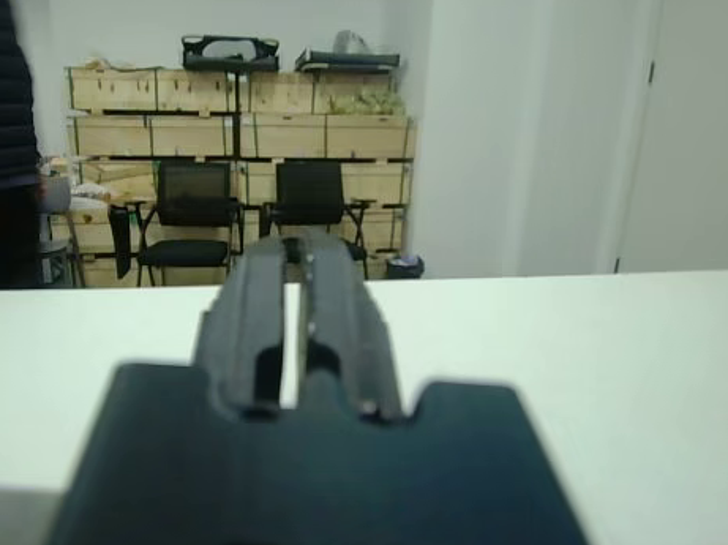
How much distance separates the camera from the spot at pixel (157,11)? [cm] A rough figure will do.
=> Approx. 306 centimetres
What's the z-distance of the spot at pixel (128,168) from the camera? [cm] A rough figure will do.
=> Approx. 294 centimetres
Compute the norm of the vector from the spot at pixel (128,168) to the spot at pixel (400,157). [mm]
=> Approx. 1873 millimetres
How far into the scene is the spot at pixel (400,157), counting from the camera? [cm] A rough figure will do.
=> Approx. 339 centimetres
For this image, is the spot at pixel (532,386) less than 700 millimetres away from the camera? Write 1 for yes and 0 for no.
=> 1
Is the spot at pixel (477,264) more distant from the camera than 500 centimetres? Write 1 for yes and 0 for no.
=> 0
